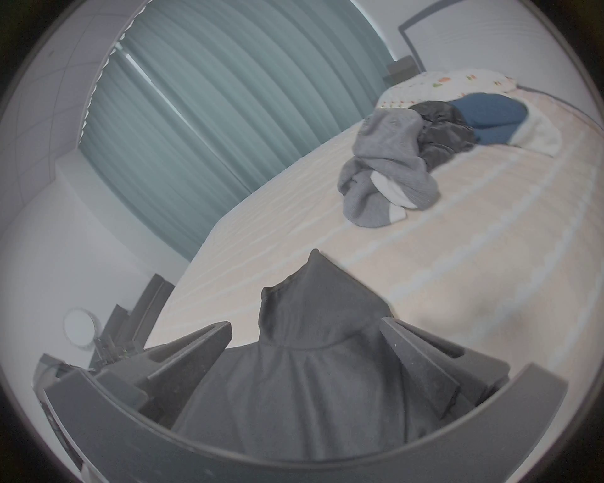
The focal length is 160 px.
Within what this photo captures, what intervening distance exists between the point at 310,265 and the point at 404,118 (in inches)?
12.15

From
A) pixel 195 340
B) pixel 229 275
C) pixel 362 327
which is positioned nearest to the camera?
pixel 195 340

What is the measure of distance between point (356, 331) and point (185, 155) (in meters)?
1.88

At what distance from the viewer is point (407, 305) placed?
14.7 cm

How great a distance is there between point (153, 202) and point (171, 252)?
829mm

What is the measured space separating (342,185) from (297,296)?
0.807 feet

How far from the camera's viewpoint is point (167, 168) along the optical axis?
1311 mm

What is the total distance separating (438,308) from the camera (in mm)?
124

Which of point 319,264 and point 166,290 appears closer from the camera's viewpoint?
point 319,264

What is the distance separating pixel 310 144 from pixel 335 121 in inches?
10.91

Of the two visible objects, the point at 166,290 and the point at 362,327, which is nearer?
the point at 362,327

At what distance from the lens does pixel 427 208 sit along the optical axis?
20.2 cm

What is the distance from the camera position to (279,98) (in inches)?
39.76

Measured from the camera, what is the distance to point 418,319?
5.13 inches

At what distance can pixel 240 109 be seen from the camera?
3.440 ft

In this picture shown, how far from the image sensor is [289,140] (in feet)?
4.00

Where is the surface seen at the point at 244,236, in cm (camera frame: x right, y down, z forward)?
(-21.5, -1.7, 59.6)

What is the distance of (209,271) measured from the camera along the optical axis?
0.61 m

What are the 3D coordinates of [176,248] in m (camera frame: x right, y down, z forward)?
(-1.887, 0.106, 2.063)

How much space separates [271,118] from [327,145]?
609 millimetres

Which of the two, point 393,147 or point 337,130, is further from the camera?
point 337,130

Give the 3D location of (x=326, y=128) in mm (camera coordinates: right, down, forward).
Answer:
(197, -915, 1148)

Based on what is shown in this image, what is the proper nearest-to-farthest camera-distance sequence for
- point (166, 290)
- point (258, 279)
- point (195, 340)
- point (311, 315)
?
point (195, 340) < point (311, 315) < point (258, 279) < point (166, 290)
